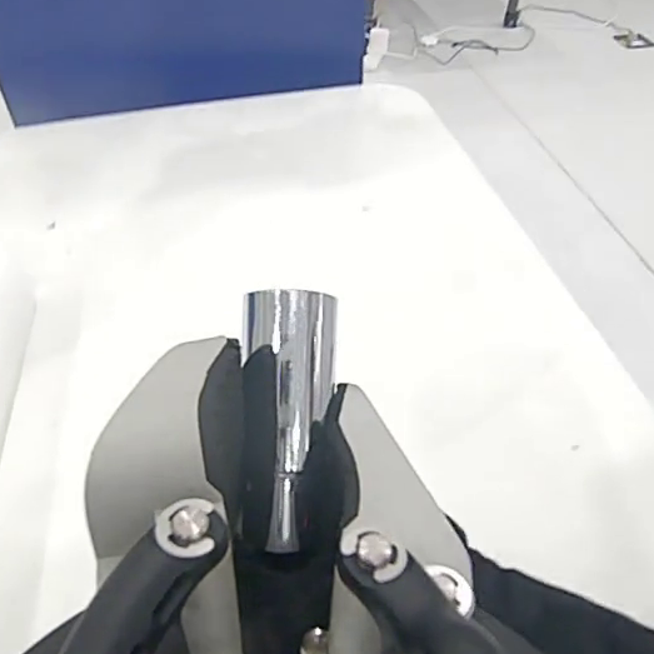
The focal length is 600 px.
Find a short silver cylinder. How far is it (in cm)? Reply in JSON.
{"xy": [293, 324], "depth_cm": 12.3}
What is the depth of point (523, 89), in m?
1.975
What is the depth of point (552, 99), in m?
1.921
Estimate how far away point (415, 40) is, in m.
2.261
